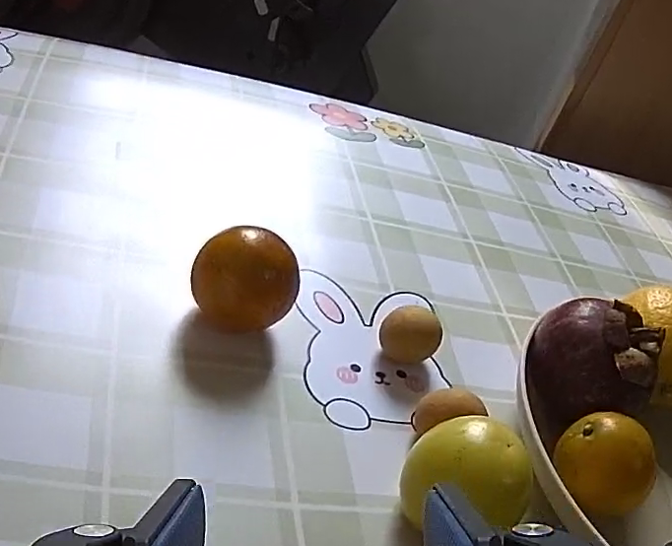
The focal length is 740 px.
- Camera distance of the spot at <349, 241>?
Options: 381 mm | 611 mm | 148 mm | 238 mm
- 381 mm
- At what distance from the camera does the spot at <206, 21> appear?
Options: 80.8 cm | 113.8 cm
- 113.8 cm
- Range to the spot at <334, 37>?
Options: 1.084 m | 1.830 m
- 1.084 m
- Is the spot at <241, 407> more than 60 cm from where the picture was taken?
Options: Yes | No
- No
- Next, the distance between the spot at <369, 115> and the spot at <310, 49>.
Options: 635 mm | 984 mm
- 635 mm
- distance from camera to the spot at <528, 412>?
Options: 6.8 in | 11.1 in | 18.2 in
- 11.1 in
